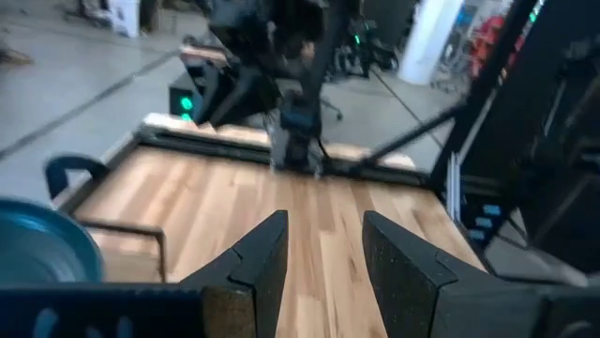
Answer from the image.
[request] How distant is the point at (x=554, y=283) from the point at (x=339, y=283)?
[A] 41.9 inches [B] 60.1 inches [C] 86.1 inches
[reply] C
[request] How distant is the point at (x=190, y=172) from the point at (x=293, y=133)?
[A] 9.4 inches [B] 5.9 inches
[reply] A
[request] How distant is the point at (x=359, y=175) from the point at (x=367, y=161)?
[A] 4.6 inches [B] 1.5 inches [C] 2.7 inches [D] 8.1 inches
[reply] B
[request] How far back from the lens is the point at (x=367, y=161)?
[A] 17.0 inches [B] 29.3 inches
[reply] B
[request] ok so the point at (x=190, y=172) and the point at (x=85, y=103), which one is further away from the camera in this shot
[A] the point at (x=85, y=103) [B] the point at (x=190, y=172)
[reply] A
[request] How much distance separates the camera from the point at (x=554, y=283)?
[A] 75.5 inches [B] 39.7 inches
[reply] A
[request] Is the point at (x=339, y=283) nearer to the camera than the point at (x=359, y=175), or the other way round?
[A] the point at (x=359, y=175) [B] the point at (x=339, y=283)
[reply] B
